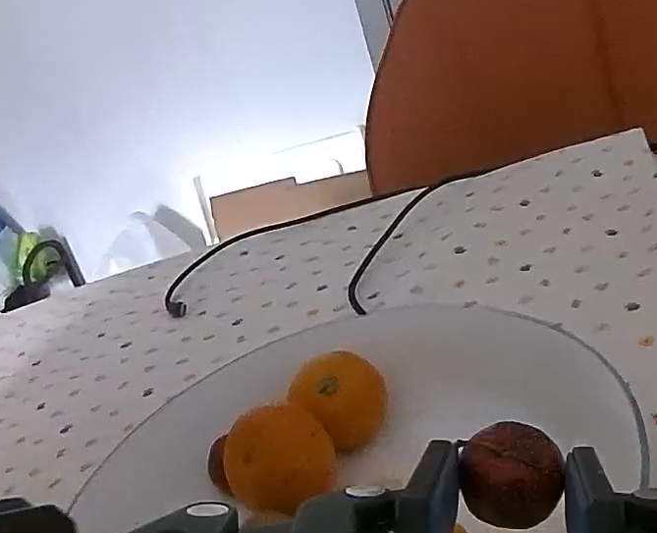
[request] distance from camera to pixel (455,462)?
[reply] Depth: 12.2 cm.
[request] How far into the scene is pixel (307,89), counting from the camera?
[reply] Estimated at 172.5 cm.
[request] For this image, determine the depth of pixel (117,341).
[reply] The depth is 49.0 cm.
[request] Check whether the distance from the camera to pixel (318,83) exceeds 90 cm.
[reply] Yes
